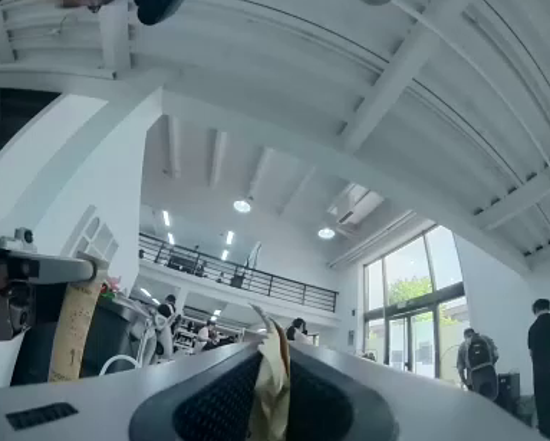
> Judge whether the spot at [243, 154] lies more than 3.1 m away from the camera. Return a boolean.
True
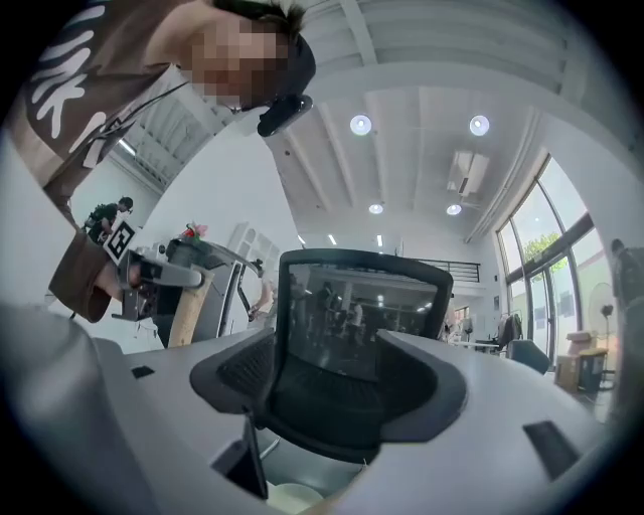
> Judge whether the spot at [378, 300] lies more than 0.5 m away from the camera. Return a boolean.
False
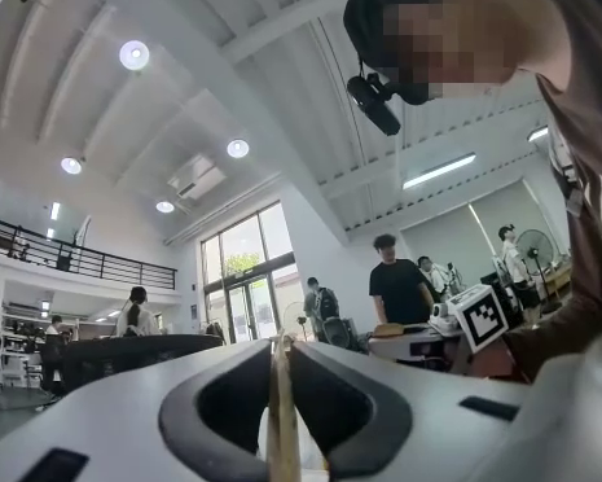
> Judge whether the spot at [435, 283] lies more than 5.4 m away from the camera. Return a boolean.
False
